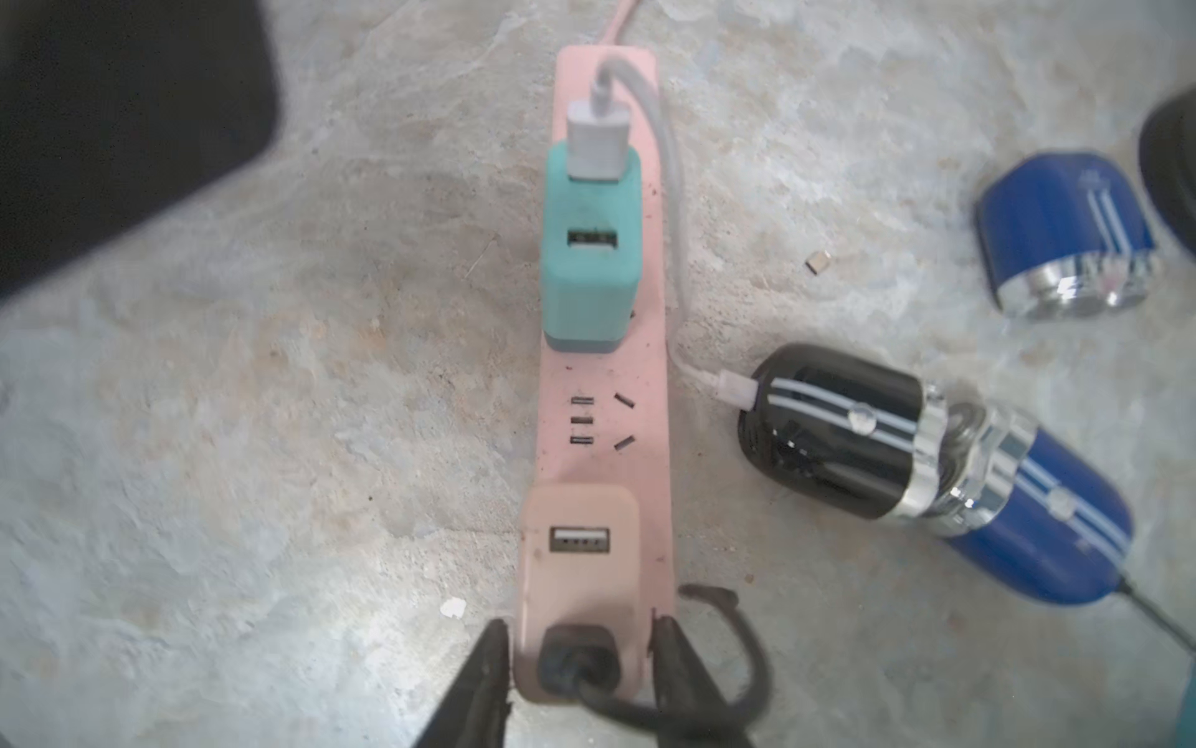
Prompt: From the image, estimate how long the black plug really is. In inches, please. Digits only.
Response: 0.6

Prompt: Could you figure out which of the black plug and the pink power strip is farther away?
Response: pink power strip

